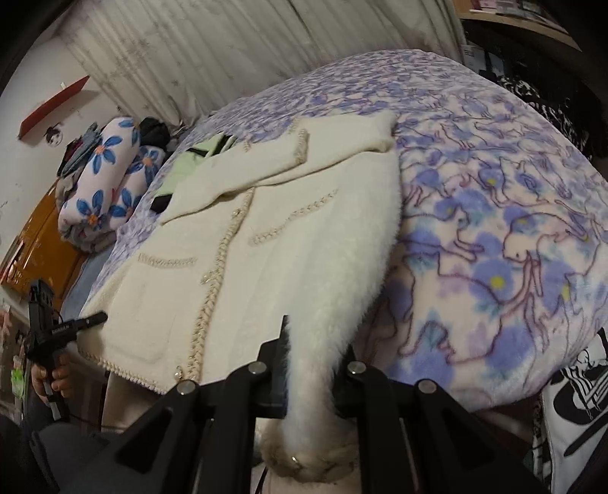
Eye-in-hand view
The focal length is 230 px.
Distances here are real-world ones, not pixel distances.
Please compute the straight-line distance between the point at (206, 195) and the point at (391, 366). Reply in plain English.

It comes to 47.4 cm.

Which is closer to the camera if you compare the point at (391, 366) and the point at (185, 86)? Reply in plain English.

The point at (391, 366), by the look of it.

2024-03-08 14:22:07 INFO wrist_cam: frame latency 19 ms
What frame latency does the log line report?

19 ms

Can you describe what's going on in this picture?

A black gripper holds the edge of a cream cardigan spread on a bed with a purple floral cover, while a hand holds another black device at the cardigan's other side.

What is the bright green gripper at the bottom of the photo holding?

The gripper is black, and it's holding a cream garment.

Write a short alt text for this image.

A gripper holding a cream cardigan laid out on a patterned bed.

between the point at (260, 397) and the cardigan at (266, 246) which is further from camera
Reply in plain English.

The cardigan at (266, 246), it's more distant.

